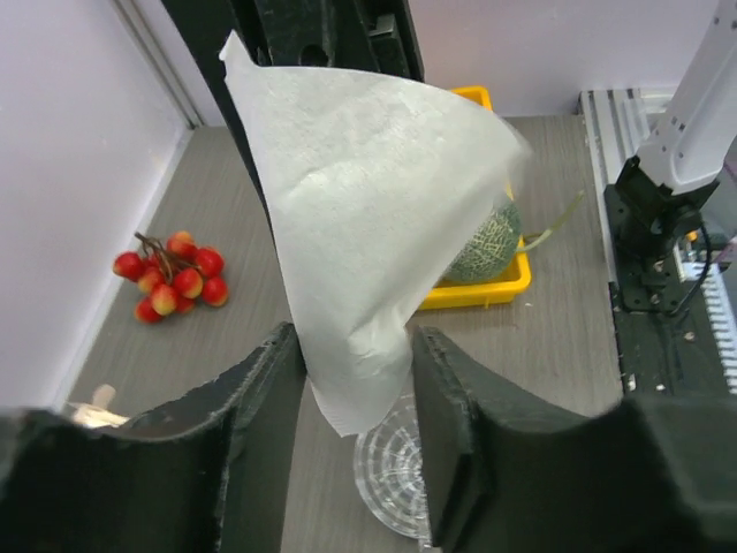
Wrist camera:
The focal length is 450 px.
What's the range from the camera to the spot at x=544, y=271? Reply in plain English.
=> Roughly 0.595 metres.
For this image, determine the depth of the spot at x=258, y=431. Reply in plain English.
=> Somewhere near 0.074 metres.
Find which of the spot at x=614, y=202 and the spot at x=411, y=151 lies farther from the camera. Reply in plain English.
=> The spot at x=614, y=202 is more distant.
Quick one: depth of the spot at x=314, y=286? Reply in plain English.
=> It's 0.125 metres away.
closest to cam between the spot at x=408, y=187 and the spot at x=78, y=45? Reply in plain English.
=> The spot at x=408, y=187 is closer to the camera.
